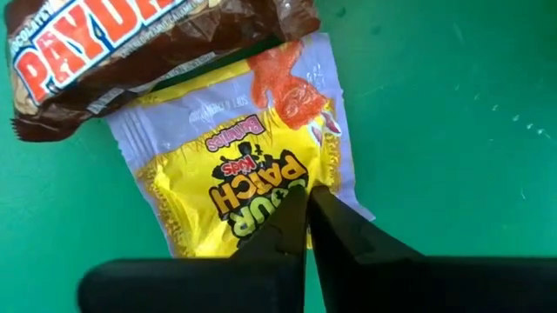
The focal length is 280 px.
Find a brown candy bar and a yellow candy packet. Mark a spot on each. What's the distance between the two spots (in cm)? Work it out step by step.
Brown candy bar: at (96, 49), depth ≈ 7.0 cm
Yellow candy packet: at (235, 136), depth ≈ 9.8 cm
Difference across the image ≈ 3.7 cm
Depth difference = 9.8 - 7.0 = 2.8 cm
Straight-line distance = √(difference across the image² + depth difference²) = √(3.7² + 2.8²) = 4.6 cm
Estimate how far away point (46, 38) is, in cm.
7.0
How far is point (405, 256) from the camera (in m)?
0.058
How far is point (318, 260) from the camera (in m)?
0.092
